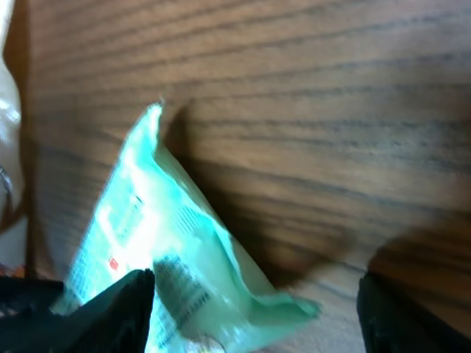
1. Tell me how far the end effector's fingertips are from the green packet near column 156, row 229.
It's 3.5 centimeters.
